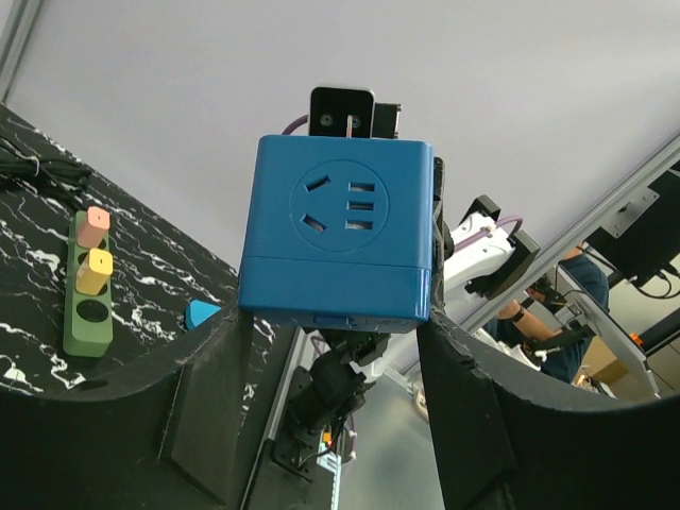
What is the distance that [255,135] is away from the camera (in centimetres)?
78.3

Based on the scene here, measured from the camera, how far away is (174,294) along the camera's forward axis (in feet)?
2.21

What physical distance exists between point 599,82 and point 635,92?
0.07 metres

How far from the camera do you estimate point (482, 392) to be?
0.264ft

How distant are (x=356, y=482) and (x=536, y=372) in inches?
24.99

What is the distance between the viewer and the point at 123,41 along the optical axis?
2.408ft

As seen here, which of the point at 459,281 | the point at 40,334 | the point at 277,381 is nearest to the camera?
the point at 459,281

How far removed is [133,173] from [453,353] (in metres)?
0.88

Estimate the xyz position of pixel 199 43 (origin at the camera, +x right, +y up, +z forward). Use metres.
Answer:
(-0.252, 0.382, 0.727)

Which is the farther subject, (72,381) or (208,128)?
(208,128)

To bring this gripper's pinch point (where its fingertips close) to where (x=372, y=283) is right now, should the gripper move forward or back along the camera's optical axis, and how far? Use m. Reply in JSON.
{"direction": "back", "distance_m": 0.025}

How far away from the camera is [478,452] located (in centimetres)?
8.2

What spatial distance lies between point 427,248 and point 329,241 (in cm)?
3.0

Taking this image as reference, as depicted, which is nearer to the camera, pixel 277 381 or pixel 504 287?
pixel 504 287

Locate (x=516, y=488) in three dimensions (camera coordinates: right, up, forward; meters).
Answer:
(0.030, -0.039, 0.069)

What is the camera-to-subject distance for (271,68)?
2.413 feet

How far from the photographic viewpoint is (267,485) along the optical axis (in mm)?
530

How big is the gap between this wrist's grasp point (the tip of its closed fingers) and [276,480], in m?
0.49

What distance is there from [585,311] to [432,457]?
1.644ft

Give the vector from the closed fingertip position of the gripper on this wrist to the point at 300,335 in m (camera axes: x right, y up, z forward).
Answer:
(-0.080, -0.132, 0.672)

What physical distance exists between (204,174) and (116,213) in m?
0.18

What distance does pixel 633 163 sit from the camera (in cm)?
76.3

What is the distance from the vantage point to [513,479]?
6.8 cm

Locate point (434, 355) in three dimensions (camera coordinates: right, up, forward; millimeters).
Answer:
(26, -28, 119)

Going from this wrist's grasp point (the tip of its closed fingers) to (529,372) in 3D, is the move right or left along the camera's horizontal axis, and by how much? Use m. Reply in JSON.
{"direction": "right", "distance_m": 0.041}

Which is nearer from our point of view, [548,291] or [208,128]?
[208,128]

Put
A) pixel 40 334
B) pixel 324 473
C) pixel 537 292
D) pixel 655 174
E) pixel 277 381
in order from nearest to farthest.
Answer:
pixel 40 334 → pixel 324 473 → pixel 277 381 → pixel 655 174 → pixel 537 292
